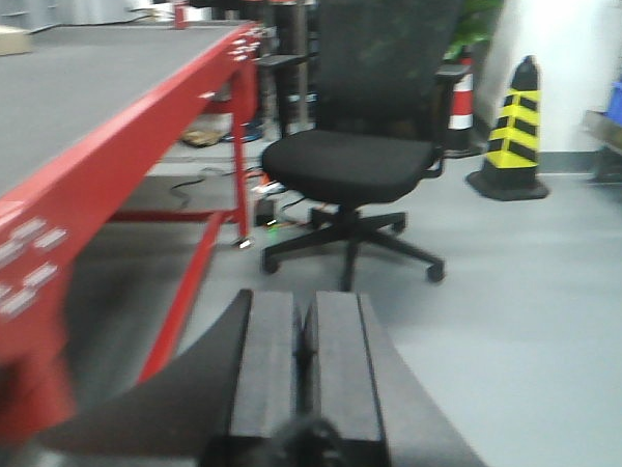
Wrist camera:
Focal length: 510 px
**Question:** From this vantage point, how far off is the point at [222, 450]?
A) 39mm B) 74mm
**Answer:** B

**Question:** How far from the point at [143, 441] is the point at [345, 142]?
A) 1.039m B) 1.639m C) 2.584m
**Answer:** B

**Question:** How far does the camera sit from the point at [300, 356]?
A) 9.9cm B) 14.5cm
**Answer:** A

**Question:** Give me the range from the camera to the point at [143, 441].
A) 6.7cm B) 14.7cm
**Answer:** A

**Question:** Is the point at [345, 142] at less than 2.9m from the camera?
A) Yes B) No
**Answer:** A

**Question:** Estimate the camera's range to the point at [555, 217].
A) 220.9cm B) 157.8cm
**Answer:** A

